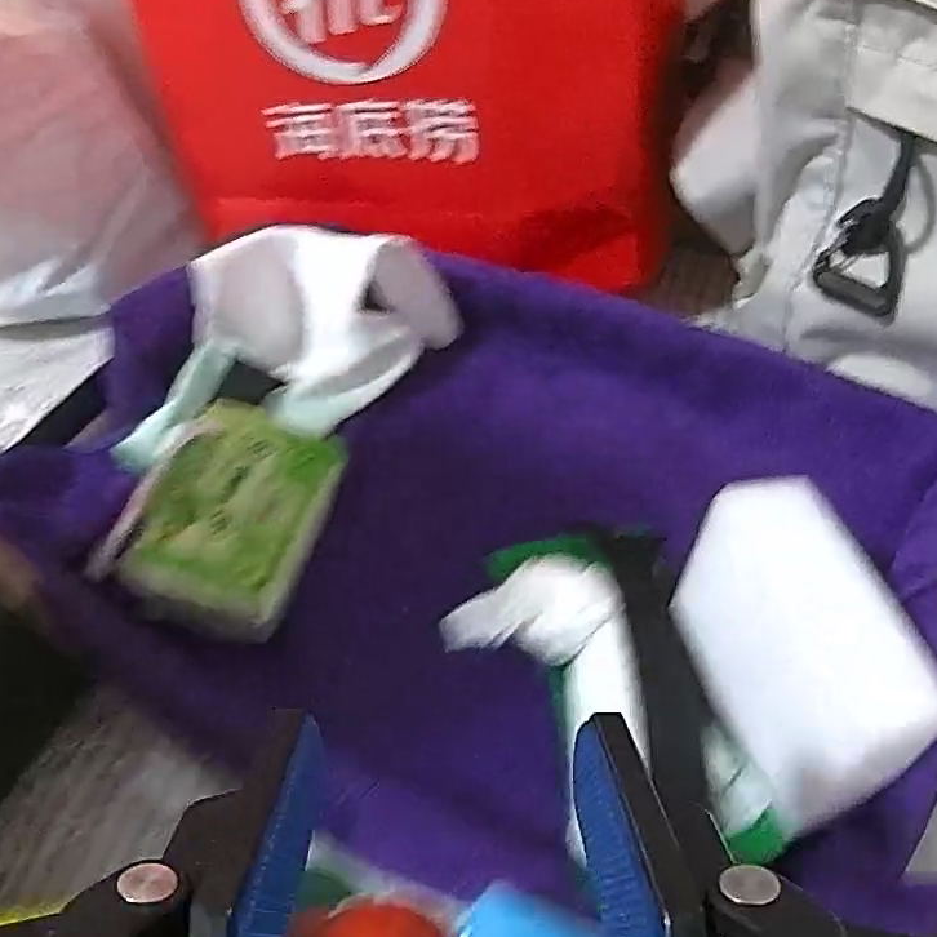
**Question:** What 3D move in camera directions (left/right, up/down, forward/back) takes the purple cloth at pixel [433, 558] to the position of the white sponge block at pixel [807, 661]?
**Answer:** 0.091 m right; 0.022 m down; 0.094 m back.

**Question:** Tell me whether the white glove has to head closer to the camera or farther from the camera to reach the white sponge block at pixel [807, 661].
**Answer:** Closer.

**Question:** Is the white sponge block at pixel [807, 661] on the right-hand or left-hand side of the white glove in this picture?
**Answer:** Right.

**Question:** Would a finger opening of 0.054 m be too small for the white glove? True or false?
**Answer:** True.

